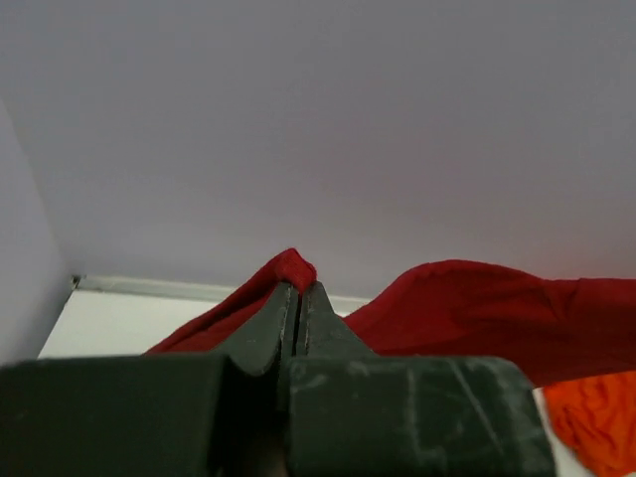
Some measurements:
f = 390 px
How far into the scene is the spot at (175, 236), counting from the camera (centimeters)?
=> 65.6
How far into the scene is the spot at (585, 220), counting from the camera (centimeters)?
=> 67.1
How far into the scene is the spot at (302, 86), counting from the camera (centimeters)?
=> 49.2
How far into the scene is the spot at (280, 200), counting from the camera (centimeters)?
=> 61.4
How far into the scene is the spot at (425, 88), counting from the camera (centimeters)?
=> 50.0
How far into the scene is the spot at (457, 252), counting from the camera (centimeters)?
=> 71.2
